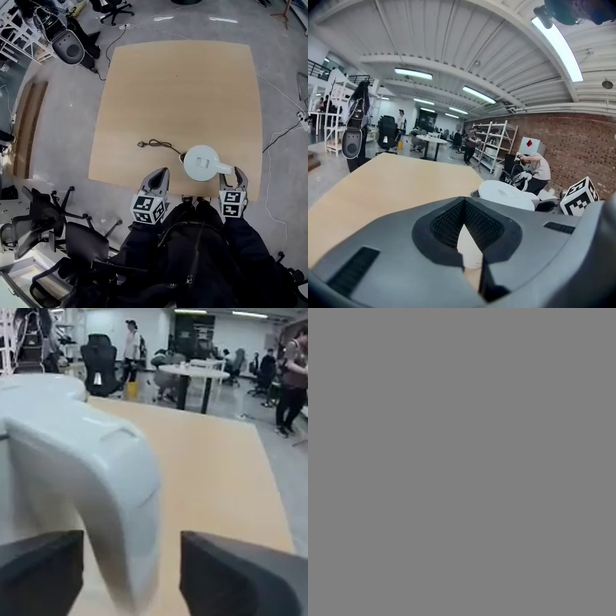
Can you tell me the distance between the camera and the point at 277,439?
2.727 metres

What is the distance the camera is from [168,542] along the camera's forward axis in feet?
1.134

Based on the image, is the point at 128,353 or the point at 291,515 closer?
the point at 291,515

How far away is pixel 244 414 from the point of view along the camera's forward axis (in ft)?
11.561

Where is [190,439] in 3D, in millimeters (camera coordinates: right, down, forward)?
(127, -78, 704)

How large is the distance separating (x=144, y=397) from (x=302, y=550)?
346.8 centimetres

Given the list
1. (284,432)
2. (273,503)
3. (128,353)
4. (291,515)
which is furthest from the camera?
(128,353)

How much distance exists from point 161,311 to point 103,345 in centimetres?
353.3

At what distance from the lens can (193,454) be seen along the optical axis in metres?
0.623

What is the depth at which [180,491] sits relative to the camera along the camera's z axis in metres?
0.468

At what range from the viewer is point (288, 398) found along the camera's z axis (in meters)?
2.697

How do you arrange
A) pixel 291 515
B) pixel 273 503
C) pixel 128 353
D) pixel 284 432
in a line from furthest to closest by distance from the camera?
pixel 128 353 → pixel 284 432 → pixel 291 515 → pixel 273 503

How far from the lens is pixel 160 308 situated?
14.709 ft

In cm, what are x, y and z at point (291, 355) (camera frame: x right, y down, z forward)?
(194.4, -138.8, 232.7)

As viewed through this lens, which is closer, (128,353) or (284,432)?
(284,432)

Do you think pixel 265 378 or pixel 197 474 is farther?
pixel 265 378

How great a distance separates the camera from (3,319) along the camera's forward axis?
6.431 feet

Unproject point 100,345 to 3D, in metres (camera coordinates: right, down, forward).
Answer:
(-0.665, -1.474, 2.234)

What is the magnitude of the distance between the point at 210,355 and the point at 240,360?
853mm

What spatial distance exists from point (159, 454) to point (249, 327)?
244.36 inches

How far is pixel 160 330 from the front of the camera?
4.774 metres

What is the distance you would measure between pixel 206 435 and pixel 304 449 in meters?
2.560

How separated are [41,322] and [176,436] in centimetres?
154.0
